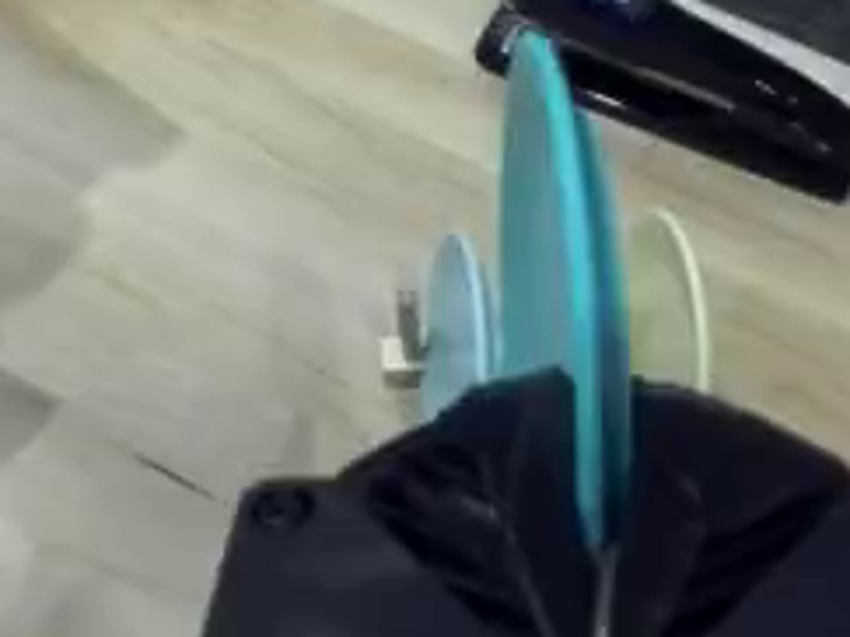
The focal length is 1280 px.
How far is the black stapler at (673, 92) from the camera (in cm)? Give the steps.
True span ≈ 5.9 cm
Edge pixels: (657, 136), (703, 18)
Span in pixels = √((703 − 657)² + (136 − 18)²) = 127 px
Distance from the camera = focal length × true span / span in pixels = 1280 × 5.9 / 127 = 59.5 cm
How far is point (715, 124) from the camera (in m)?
0.581
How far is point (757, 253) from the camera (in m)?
0.569
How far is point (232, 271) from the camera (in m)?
0.546
